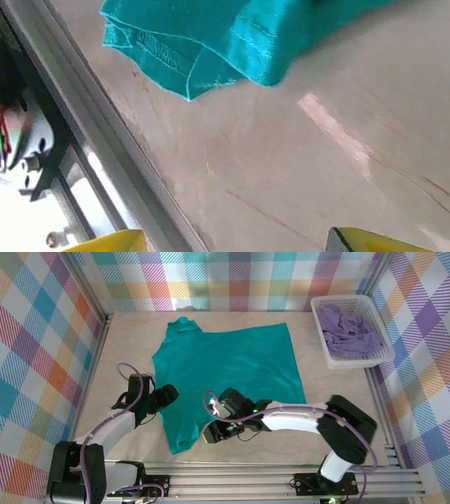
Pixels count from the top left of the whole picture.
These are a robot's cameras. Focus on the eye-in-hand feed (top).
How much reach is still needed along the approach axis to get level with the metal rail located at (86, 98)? 14.0 cm
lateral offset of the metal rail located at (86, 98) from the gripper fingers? left 8.4 cm
